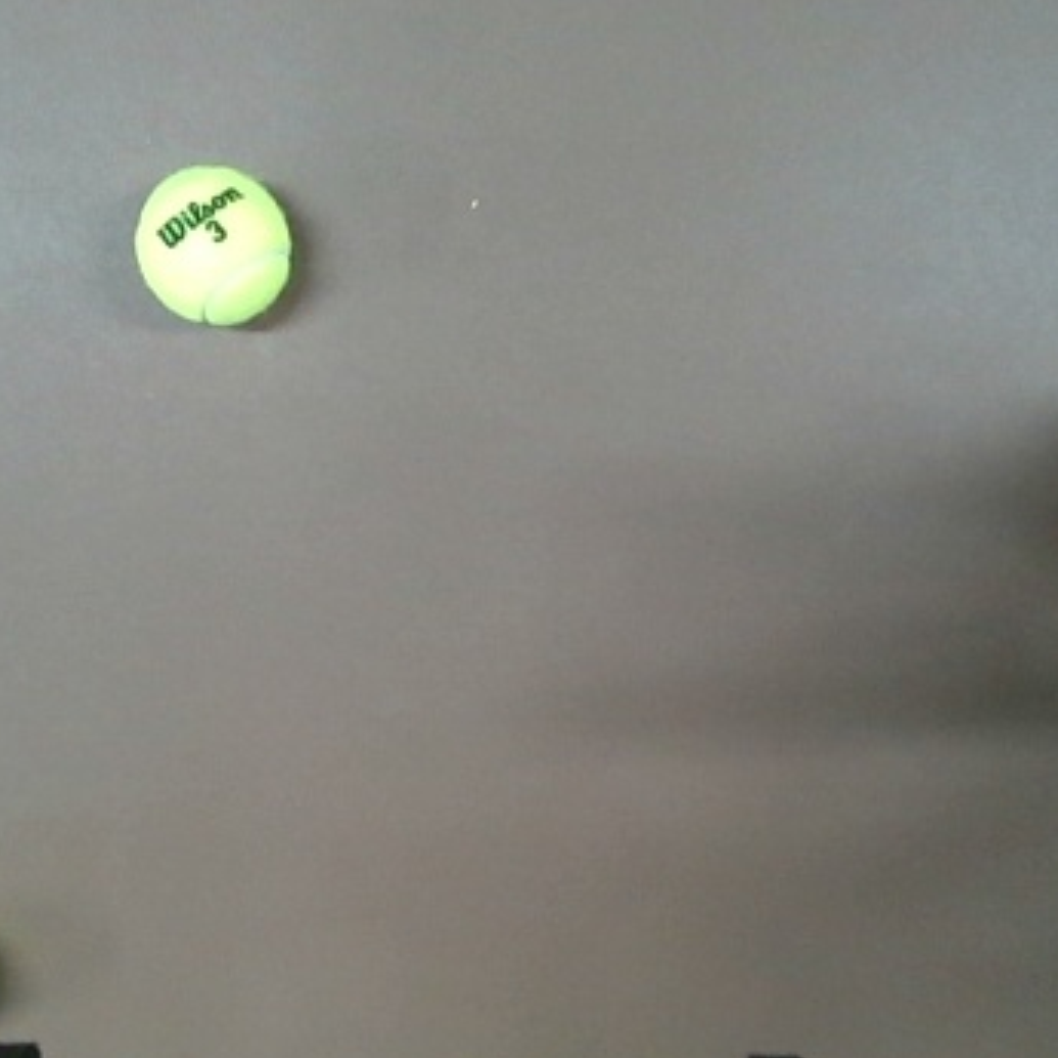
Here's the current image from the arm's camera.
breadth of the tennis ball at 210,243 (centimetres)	7
